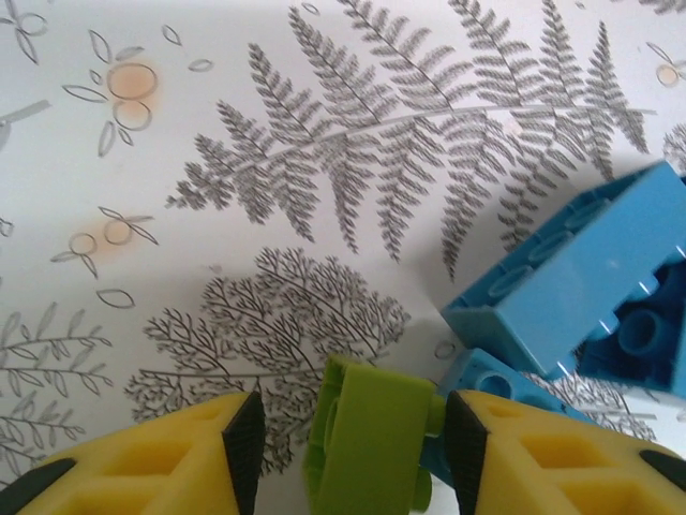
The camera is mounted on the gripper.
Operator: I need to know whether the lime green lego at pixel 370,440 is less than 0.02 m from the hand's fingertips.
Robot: Yes.
